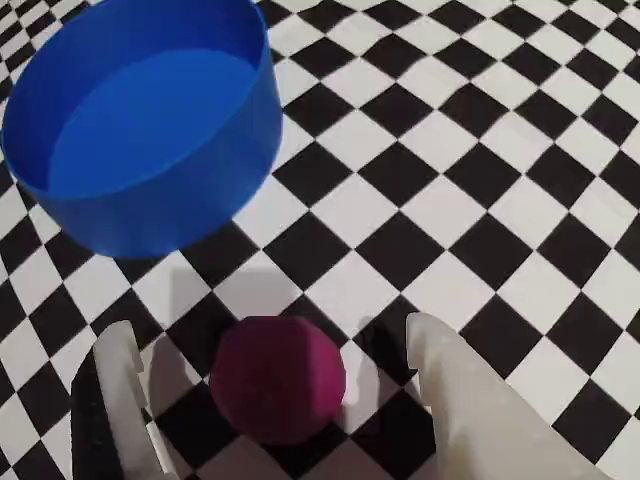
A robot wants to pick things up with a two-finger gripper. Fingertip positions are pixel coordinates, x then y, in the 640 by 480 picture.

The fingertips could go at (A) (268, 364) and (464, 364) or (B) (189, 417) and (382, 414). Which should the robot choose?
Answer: B

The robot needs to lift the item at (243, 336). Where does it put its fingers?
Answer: [[205, 446], [365, 326]]

